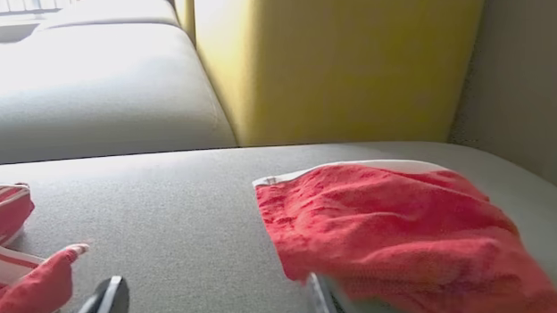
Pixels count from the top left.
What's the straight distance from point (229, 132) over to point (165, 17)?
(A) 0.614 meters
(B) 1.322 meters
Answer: (B)
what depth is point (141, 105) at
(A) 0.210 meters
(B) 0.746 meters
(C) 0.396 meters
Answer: (B)
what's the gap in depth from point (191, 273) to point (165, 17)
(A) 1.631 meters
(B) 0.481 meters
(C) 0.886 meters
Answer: (A)
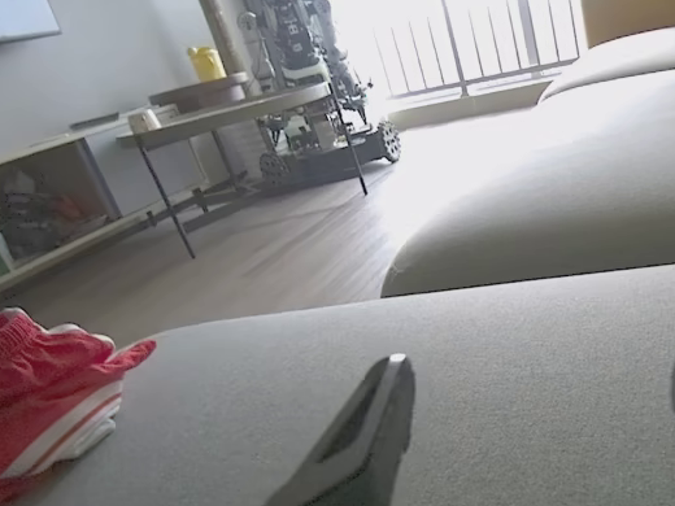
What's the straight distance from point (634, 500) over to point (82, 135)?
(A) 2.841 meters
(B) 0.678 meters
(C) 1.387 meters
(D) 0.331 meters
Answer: (A)
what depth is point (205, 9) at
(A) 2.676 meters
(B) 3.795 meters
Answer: (B)
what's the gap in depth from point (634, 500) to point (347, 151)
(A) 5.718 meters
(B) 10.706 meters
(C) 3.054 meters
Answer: (C)
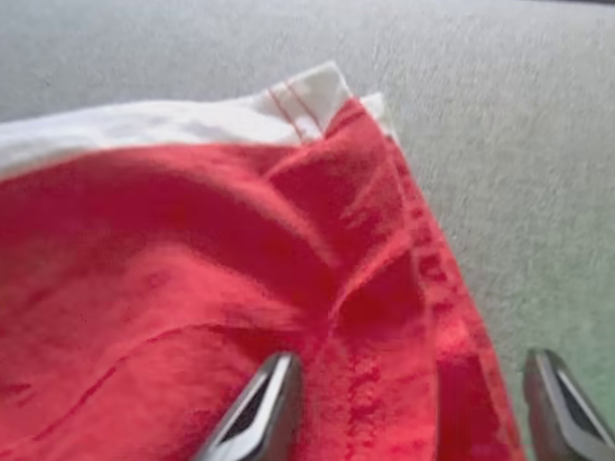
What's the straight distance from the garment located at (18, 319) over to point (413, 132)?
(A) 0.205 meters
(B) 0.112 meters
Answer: (B)
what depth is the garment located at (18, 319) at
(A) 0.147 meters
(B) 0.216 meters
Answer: (A)
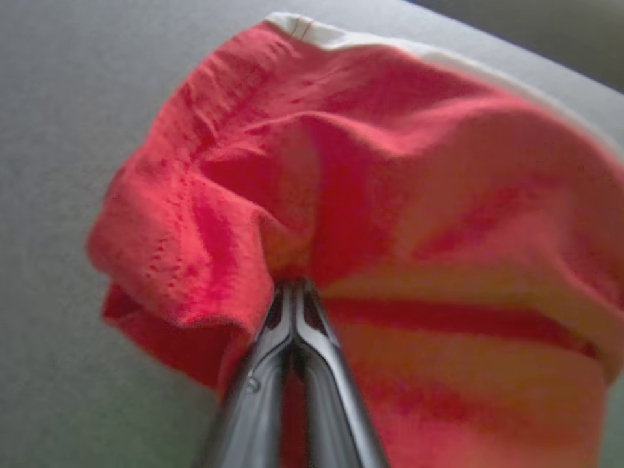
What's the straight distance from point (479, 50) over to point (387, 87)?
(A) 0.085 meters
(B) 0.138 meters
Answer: (B)
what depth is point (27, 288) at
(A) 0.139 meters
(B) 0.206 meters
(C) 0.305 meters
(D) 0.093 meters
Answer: (A)
